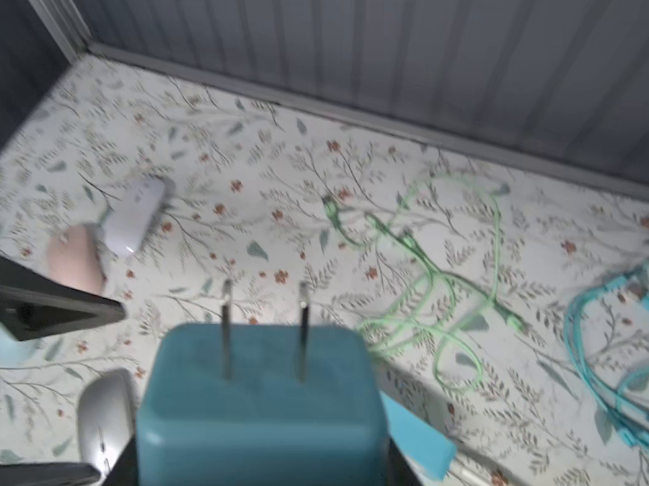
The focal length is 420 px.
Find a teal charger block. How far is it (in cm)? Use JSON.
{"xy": [262, 453], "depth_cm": 6.6}
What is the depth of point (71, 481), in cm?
17.4
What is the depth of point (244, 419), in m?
0.067
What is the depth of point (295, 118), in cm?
62.8
